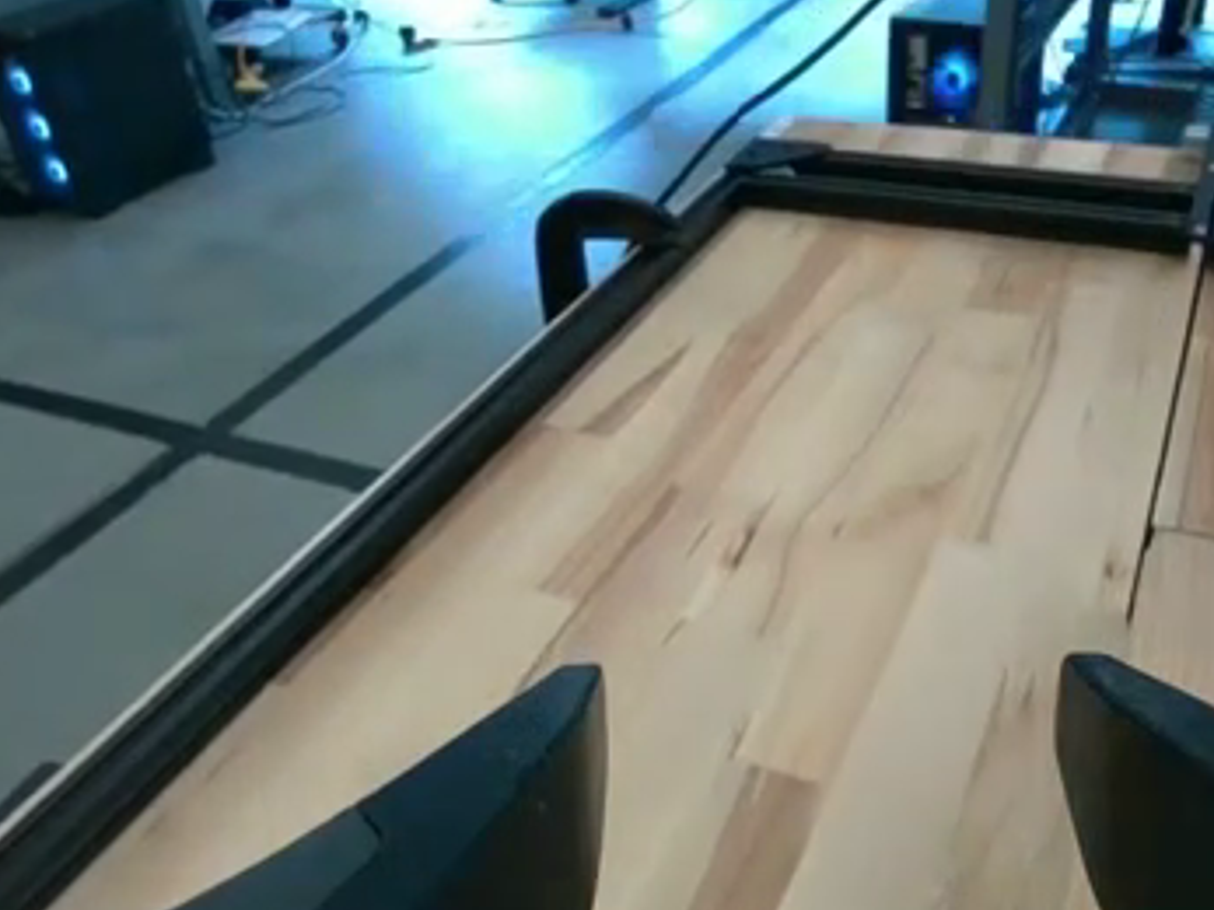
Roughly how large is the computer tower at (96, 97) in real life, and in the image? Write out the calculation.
True size ≈ 48.2 cm
Endpoints: (9, 134), (187, 60)
Apparent size = sqrt((187 - 9)^2 + (134 - 60)^2) = 193 px
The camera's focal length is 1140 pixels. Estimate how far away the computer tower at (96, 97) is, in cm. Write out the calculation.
Depth = focal length * true size / apparent size = 1140 * 48.2 / 193 = 284.7 cm
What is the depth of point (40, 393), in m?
2.21
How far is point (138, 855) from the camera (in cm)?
38.9
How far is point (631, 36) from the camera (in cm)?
402.9
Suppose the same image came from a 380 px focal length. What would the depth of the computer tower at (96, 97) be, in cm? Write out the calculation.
Depth = focal length * true size / apparent size = 380 * 48.2 / 193 = 94.9 cm
